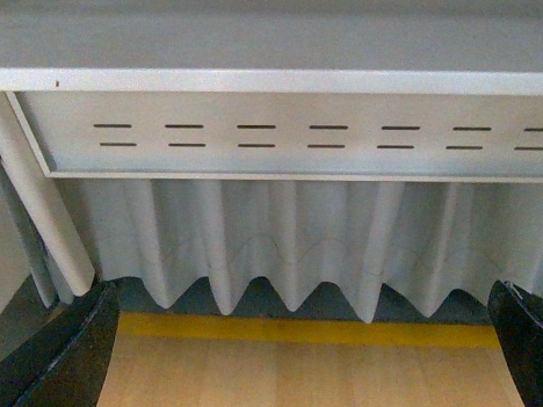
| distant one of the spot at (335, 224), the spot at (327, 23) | the spot at (335, 224) |
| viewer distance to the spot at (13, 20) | 0.465 m |
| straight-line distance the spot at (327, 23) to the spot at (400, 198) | 0.346 m |
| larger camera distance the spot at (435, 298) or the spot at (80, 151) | the spot at (435, 298) |
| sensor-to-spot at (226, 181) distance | 0.698 m |
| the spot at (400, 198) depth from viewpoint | 0.736 m |
